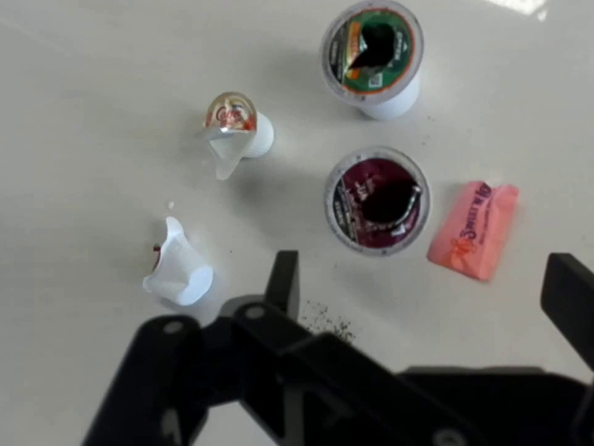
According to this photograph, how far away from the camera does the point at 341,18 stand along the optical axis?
212mm

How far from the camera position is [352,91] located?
0.680 feet

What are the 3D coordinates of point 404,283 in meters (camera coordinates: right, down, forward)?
(0.057, 0.032, 0.236)

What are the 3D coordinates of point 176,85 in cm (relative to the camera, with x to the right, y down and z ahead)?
(-7.6, -8.8, 29.6)

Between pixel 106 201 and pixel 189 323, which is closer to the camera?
pixel 189 323

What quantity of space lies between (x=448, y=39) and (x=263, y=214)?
141 millimetres

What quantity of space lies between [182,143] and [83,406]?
179mm

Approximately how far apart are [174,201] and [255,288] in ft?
0.252

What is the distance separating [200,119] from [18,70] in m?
0.158

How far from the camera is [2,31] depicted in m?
0.354

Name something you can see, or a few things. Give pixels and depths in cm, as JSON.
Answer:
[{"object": "purple lid", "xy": [361, 180], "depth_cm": 20.2}, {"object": "pink packet", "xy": [473, 231], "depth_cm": 21.8}, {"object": "green lid", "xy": [401, 74], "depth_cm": 20.0}]

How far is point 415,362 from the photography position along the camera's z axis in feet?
0.758

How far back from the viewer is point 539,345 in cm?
21.1

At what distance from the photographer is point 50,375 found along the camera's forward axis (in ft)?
1.028

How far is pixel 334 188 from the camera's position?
206 millimetres

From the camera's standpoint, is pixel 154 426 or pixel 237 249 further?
pixel 237 249

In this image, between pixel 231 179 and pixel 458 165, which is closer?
pixel 458 165

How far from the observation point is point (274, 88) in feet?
0.892
